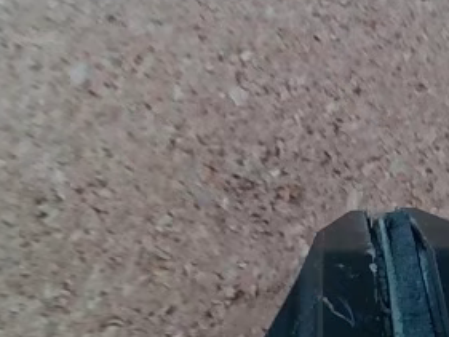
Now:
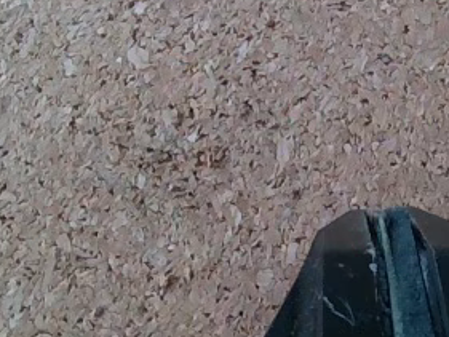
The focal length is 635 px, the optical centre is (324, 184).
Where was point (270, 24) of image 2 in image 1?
[357, 90]
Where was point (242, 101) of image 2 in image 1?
[323, 151]
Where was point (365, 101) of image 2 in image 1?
[429, 171]
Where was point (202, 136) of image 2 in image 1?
[284, 174]
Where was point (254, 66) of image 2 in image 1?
[338, 123]
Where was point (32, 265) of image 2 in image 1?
[117, 257]
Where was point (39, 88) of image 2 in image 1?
[148, 106]
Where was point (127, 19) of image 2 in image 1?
[234, 63]
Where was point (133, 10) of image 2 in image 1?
[240, 56]
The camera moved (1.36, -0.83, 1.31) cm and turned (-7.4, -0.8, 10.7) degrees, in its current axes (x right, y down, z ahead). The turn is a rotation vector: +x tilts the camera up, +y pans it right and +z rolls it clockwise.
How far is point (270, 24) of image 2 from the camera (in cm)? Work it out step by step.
Same point in image 1: (357, 90)
Lens distortion: small
Without the rotation = (357, 90) rotated by (7.4, 0.8, -10.7) degrees = (341, -1)
Parallax in x = 341 - 270 = 71 px
Pixels from centre = 341 - 324 = 17 px
Depth = (focal length * move right - pixels from centre * move ahead) / parallax = (635 * 1.36 - 17 * 1.31) / 71 = (863.6 - 22.27) / 71 = 841.33 / 71 = 11.8 cm
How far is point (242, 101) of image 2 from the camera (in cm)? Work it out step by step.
Same point in image 1: (323, 151)
Lens distortion: small
Without the rotation = (323, 151) rotated by (7.4, 0.8, -10.7) degrees = (318, 68)
Parallax in x = 318 - 242 = 76 px
Pixels from centre = 318 - 324 = -6 px
Depth = (focal length * move right - pixels from centre * move ahead) / parallax = (635 * 1.36 - (-6) * 1.31) / 76 = (863.6 - (-7.86)) / 76 = 871.46 / 76 = 11.5 cm
